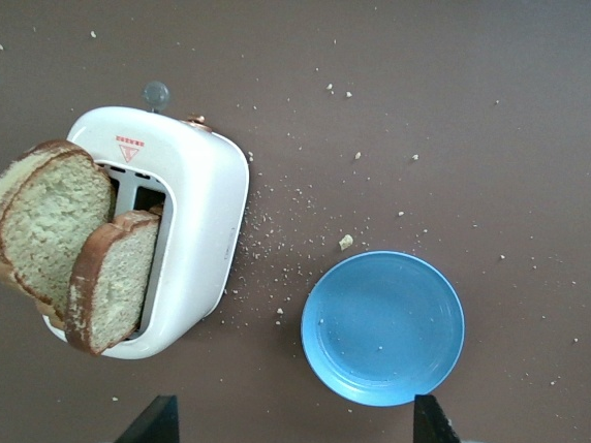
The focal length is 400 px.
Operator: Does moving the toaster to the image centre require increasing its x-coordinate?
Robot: yes
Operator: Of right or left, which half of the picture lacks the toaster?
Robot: right
